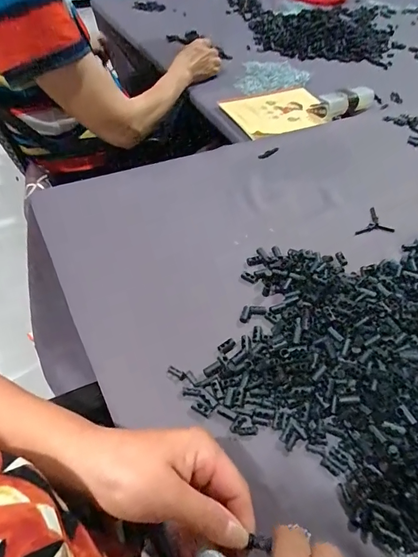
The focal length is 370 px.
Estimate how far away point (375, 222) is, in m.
0.523
